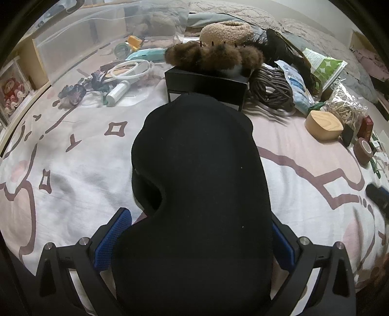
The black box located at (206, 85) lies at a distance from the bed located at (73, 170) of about 16 cm.
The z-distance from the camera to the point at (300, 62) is 17 cm.
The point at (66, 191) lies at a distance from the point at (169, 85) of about 16 cm.
